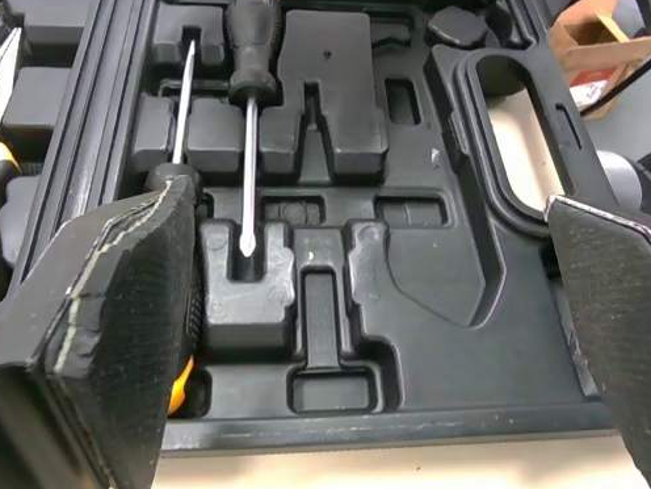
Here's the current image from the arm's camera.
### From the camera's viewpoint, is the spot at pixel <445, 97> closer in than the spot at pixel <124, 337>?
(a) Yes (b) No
(b)

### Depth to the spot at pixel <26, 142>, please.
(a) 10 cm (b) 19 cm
(b)

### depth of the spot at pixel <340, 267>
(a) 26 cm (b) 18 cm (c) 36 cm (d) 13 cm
(b)

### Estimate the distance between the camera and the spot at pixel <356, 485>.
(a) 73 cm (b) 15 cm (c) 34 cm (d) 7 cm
(b)

